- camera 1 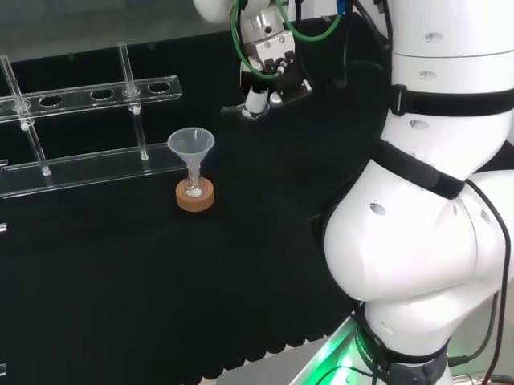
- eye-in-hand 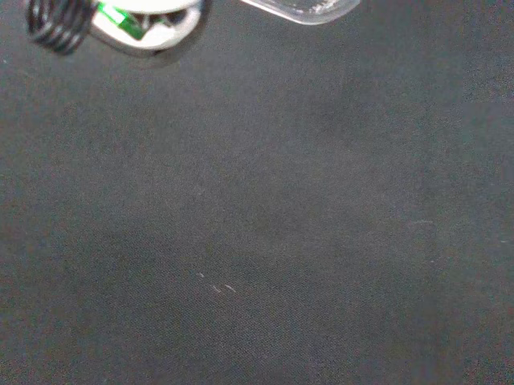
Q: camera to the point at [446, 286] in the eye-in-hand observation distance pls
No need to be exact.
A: ~10 inches.
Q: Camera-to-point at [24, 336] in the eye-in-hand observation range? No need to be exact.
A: ~8 inches.
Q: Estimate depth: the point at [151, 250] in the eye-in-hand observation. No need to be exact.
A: ~9 inches.
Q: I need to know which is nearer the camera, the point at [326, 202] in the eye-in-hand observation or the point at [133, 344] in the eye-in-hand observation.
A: The point at [133, 344] in the eye-in-hand observation.
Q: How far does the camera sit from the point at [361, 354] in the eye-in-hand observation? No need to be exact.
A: ~9 inches.
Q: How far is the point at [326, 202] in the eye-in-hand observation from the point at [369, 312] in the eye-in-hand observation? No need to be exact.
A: ~2 inches.
